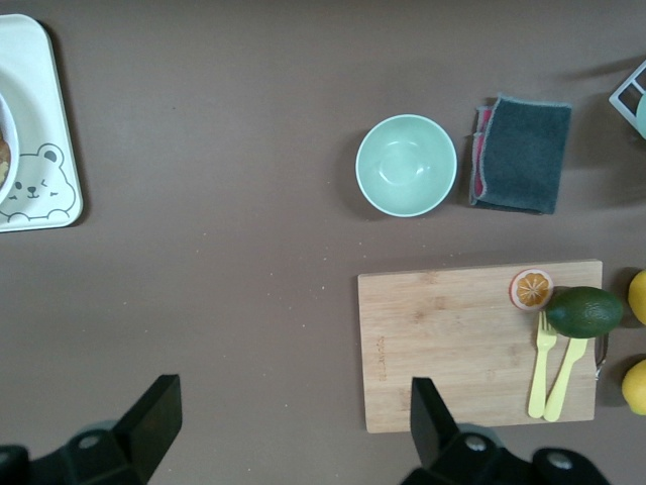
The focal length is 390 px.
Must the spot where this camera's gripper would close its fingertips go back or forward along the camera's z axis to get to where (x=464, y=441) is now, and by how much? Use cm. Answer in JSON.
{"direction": "back", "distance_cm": 5.9}

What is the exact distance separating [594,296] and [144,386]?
62.5 cm

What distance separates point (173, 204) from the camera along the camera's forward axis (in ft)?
1.750

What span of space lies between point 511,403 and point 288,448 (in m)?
0.336

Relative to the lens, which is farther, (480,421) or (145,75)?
(480,421)

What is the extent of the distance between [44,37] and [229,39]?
233 mm

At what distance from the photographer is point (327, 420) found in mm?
582

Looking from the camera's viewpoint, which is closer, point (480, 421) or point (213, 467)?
point (480, 421)

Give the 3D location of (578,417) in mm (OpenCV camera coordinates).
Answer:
(366, 251, 559)

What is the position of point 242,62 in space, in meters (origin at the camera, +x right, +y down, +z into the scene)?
(-0.106, -0.234, 0.500)

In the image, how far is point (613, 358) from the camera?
1.818 ft

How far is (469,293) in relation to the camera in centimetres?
53.1

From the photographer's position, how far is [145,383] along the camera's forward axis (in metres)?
0.579

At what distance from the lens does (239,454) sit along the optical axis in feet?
1.954

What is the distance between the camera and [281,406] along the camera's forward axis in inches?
22.85

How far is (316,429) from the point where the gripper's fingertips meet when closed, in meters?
0.475

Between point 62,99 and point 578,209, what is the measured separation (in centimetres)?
70.4

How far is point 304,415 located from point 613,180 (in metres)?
0.540

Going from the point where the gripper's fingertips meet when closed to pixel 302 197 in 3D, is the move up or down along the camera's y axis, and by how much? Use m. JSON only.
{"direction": "up", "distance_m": 0.123}

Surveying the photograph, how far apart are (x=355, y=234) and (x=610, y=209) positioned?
0.343m

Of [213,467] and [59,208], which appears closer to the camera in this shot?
[59,208]

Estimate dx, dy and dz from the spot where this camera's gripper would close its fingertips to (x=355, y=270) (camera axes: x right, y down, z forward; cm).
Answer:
(5.3, -2.4, 37.9)

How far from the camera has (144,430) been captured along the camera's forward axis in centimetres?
11.9

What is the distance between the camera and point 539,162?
49.2cm

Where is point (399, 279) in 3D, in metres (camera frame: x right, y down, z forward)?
(0.100, 0.048, 0.530)
